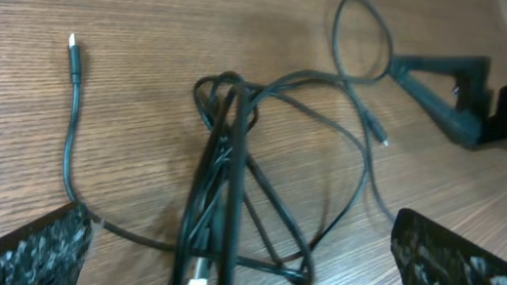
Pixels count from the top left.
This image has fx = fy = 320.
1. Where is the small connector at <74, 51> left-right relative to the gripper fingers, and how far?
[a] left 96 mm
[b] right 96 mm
a
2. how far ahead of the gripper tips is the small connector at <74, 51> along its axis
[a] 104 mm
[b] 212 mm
a
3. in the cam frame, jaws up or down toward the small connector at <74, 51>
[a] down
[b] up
b
